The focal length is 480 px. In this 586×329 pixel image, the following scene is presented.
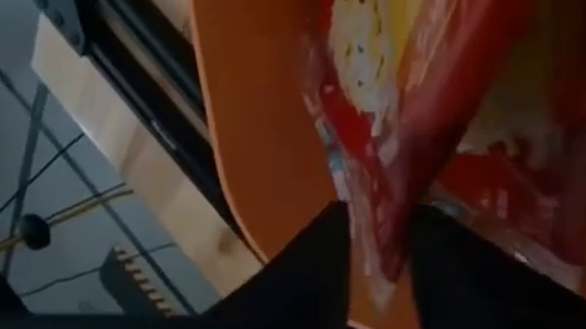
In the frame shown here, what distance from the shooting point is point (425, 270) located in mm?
86

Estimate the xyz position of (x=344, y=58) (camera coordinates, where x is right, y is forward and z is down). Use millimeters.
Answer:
(13, 118, -26)

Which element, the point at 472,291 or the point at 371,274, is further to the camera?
the point at 371,274

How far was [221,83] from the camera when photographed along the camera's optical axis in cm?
11.8

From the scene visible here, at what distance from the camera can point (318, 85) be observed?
0.423ft

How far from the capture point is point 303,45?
0.132m

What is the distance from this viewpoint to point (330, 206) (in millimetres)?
100

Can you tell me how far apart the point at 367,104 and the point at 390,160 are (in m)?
0.016

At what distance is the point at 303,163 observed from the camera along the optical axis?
13.7cm

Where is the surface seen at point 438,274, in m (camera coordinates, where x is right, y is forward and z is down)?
(0.024, 0.079, 0.018)

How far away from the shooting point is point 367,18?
10.7 centimetres

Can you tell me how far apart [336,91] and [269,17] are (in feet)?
0.084

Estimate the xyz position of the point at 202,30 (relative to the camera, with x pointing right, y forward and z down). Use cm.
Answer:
(-2.0, 11.0, -3.1)

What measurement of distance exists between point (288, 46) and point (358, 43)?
2.5cm

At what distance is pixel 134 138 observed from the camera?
40.3cm

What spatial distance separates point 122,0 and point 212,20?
242 millimetres

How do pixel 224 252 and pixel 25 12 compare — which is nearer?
pixel 224 252

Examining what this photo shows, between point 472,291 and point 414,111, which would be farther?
point 414,111

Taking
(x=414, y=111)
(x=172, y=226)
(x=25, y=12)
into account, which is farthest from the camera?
(x=25, y=12)

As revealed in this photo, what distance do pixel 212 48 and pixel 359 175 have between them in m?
0.045

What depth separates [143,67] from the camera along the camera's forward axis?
350 millimetres

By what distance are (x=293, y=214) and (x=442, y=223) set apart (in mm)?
54

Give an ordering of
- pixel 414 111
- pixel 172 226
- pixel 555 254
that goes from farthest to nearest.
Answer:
pixel 172 226 → pixel 555 254 → pixel 414 111
